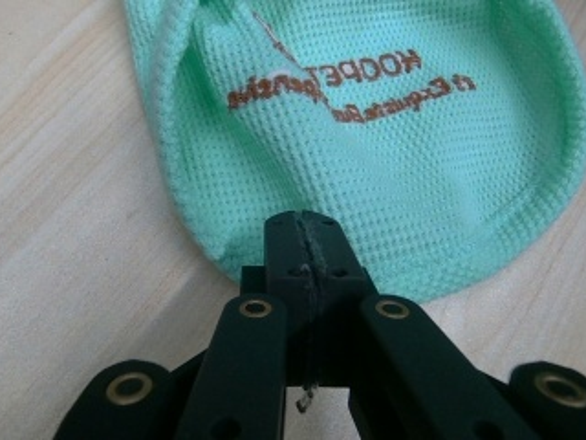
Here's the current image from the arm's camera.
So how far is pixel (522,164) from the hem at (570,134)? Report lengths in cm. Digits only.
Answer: 2.0
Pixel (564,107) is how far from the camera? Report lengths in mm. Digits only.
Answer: 149
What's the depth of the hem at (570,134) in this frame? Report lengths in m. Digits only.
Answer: 0.146
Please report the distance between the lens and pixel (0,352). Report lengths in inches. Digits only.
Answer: 3.7
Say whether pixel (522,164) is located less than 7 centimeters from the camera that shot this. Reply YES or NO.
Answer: NO
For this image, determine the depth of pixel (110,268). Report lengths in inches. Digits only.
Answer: 4.2
